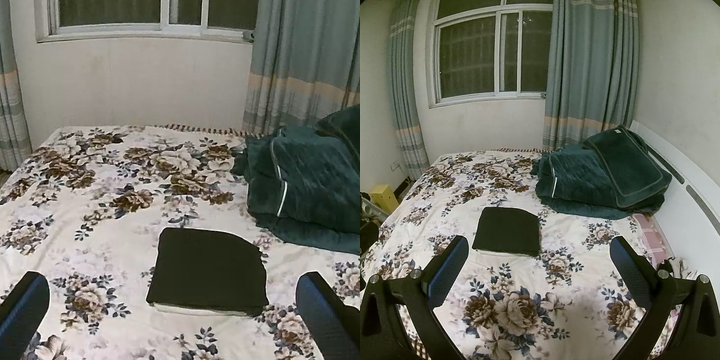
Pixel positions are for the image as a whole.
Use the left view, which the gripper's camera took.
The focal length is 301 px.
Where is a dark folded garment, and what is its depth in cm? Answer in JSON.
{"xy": [208, 273], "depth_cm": 77.7}
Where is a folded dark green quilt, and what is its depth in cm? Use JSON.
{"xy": [351, 182], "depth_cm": 87.4}
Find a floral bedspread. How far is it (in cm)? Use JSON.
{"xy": [120, 343], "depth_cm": 64.3}
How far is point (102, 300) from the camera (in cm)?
74.6
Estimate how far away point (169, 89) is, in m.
1.60
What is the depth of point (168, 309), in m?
0.73
